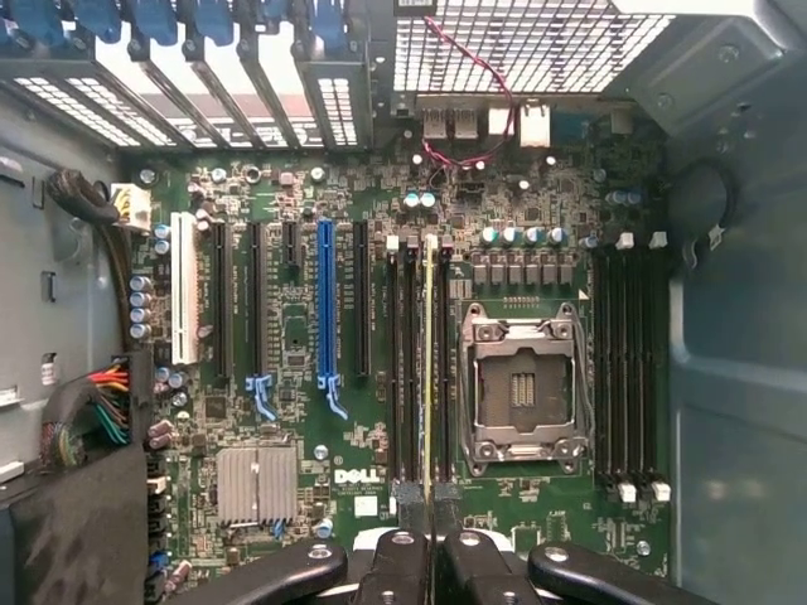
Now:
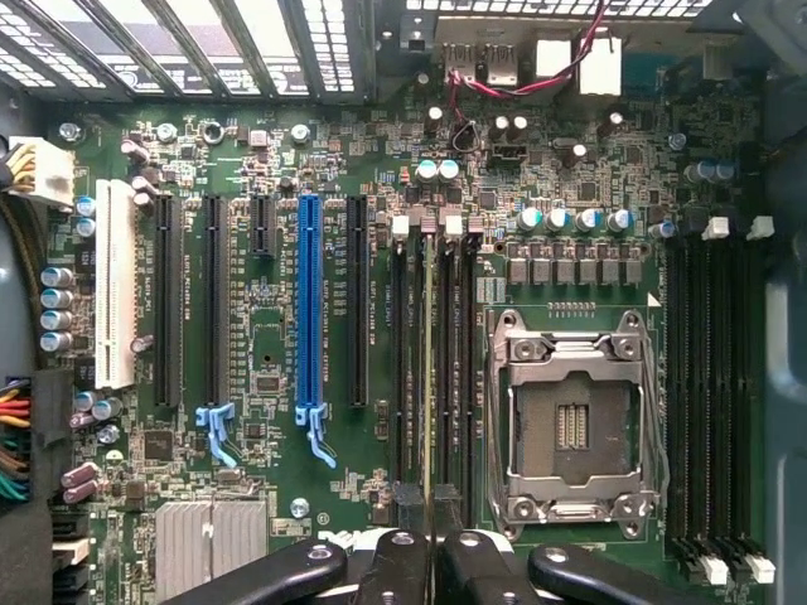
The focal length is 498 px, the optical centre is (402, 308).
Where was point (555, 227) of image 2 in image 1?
[507, 241]
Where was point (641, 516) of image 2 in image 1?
[574, 455]
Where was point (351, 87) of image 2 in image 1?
[354, 139]
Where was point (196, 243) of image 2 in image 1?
[241, 257]
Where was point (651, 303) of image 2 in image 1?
[581, 296]
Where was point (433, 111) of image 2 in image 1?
[415, 158]
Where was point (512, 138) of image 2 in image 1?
[474, 175]
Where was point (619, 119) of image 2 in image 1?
[553, 161]
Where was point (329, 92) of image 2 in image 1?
[339, 145]
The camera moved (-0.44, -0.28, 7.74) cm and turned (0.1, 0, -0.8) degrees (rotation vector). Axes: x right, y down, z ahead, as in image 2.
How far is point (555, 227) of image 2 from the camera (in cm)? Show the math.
Same point in image 1: (507, 241)
Lens distortion: small
Without the rotation = (507, 241) rotated by (-0.1, 0, 0.8) degrees = (508, 243)
Disparity in x = 508 - 555 = -47 px
Pixels from centre = 508 - 402 = 106 px
Depth = (focal length * move right - pixels from centre * move ahead) / disparity = (498 * (-0.44) - 106 * 7.74) / (-47) = (-219.12 - 820.44) / (-47) = -1039.56 / (-47) = 22.1 cm
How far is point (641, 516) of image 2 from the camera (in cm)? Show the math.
Same point in image 1: (574, 455)
Lens distortion: small
Without the rotation = (574, 455) rotated by (-0.1, 0, 0.8) degrees = (572, 458)
Disparity in x = 572 - 641 = -69 px
Pixels from centre = 572 - 402 = 170 px
Depth = (focal length * move right - pixels from centre * move ahead) / disparity = (498 * (-0.44) - 170 * 7.74) / (-69) = (-219.12 - 1315.8) / (-69) = -1534.92 / (-69) = 22.2 cm
